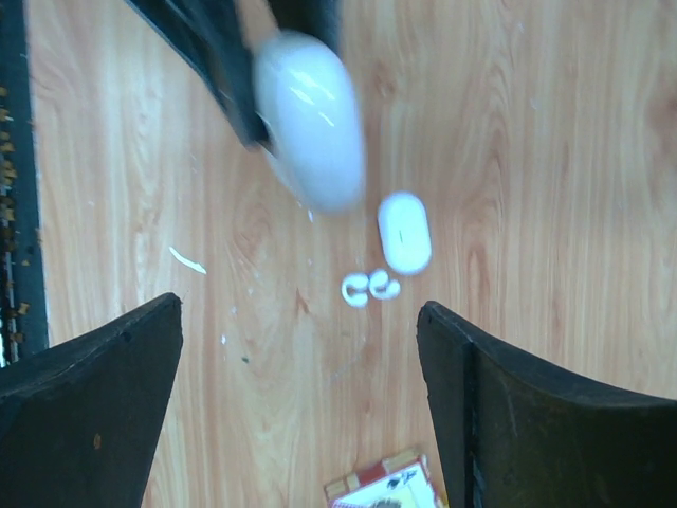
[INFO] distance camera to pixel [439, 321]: 12.0 cm
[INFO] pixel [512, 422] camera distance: 7.7 cm
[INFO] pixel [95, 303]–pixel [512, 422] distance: 35.5 cm
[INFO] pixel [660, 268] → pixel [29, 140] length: 56.8 cm
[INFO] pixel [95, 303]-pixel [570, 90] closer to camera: pixel [95, 303]
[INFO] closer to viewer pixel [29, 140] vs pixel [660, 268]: pixel [29, 140]
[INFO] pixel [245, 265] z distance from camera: 37.2 cm
